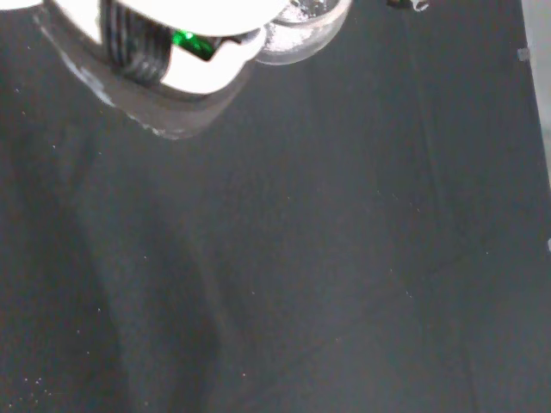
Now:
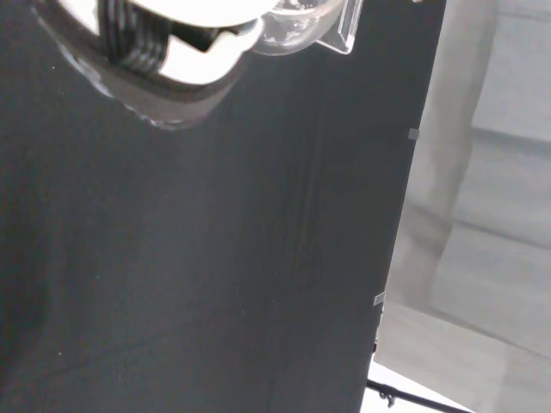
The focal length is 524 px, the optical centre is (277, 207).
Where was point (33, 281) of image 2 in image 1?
[196, 313]
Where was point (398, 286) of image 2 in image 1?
out of view
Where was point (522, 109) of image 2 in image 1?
out of view
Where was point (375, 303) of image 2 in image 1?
[550, 248]
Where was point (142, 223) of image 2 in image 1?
[274, 231]
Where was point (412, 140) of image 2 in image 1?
[525, 61]
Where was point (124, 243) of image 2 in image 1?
[264, 255]
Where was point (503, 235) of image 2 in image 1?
out of view
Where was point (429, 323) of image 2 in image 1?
out of view
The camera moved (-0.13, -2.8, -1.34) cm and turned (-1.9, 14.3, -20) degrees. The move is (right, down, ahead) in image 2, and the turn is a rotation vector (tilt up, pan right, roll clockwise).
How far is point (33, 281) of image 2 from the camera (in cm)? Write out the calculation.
Match in image 1: (196, 313)
Lens distortion: small
With the camera's turn undone = (196, 313) rotated by (1.9, -14.3, 20) degrees = (25, 243)
Parallax in y = 243 - 281 = -38 px
Pixels from centre = 243 - 207 = 36 px
Depth = (focal length * move down - pixels from centre * move ahead) / parallax = (524 * (-2.8) - 36 * (-1.34)) / (-38) = (-1467.2 - (-48.24)) / (-38) = -1418.96 / (-38) = 37.3 cm
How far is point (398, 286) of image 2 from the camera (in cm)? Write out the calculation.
Match in image 1: out of view, so can't triangulate
Depth by eye: about 119.3 cm
